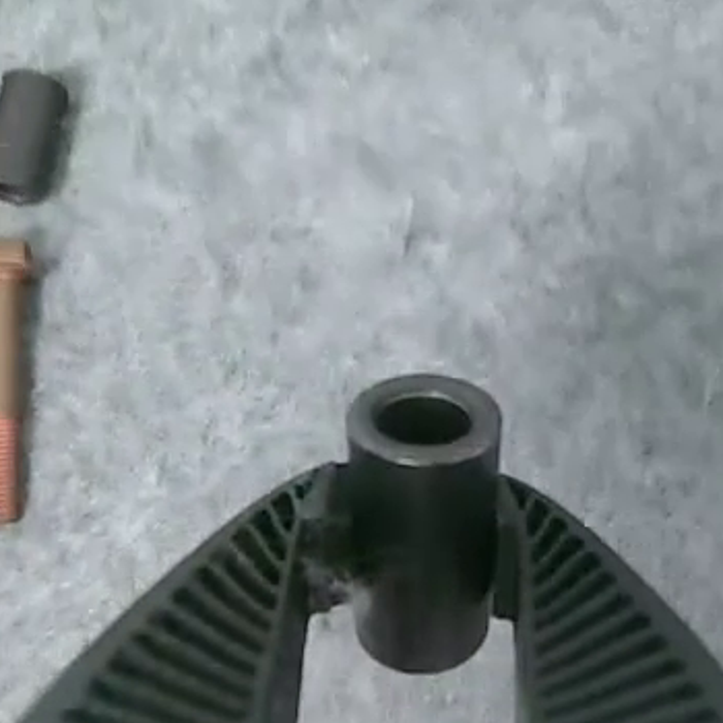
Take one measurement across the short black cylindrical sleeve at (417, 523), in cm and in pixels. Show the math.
Physical span: about 1.7 cm
Endpoints: (353, 521), (495, 526)
Span in pixels = sqrt((495 - 353)^2 + (526 - 521)^2) = 142 px
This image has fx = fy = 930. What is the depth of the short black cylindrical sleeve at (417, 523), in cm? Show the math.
Depth = focal length * physical span / span in pixels = 930 * 1.7 / 142 = 11.1 cm
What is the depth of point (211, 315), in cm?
25.2
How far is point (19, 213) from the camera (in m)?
0.27
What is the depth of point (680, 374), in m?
0.23
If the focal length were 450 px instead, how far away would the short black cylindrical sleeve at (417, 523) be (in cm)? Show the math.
Depth = focal length * physical span / span in pixels = 450 * 1.7 / 142 = 5.4 cm
